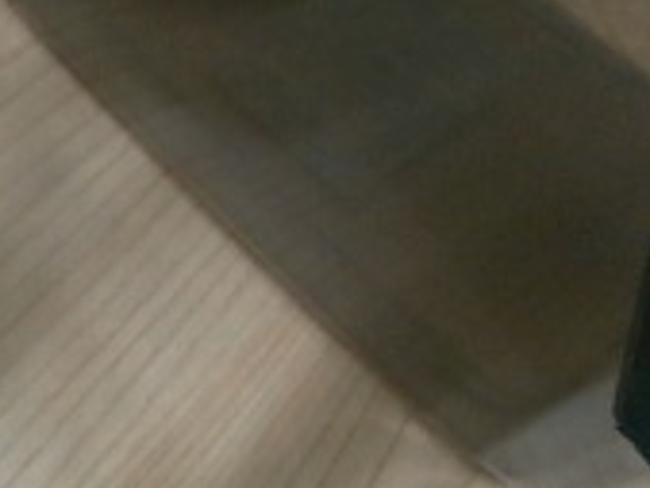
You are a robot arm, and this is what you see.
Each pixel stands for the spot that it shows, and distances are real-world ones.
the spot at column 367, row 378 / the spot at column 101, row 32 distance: 9.0 centimeters.
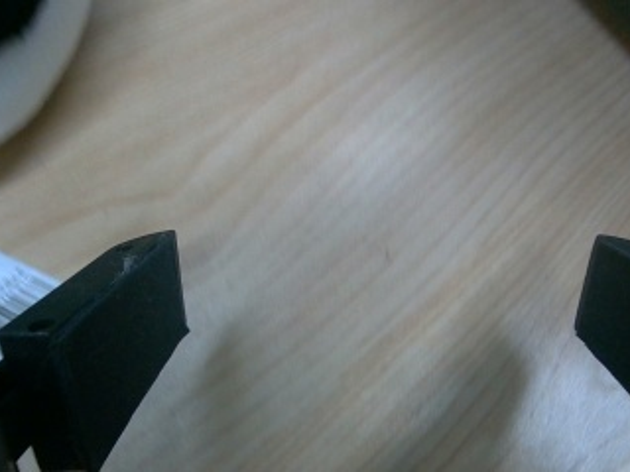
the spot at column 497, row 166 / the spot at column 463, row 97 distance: 2.9 centimeters.
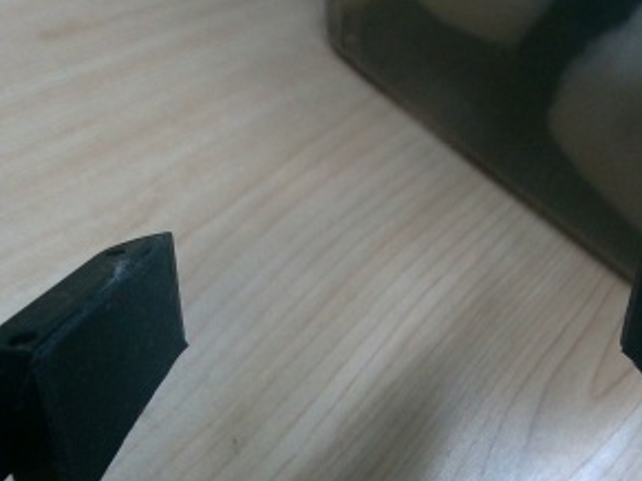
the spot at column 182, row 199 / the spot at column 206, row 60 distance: 6.6 centimeters.
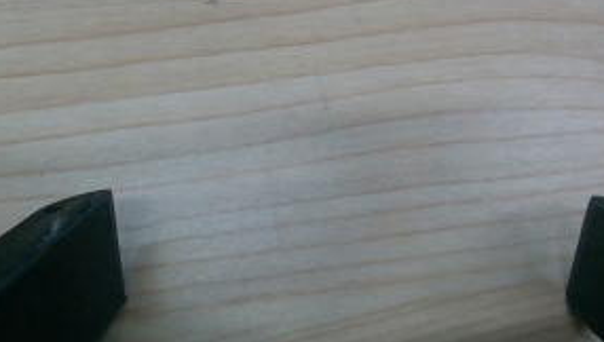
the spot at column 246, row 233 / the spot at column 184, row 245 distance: 1.4 centimeters.
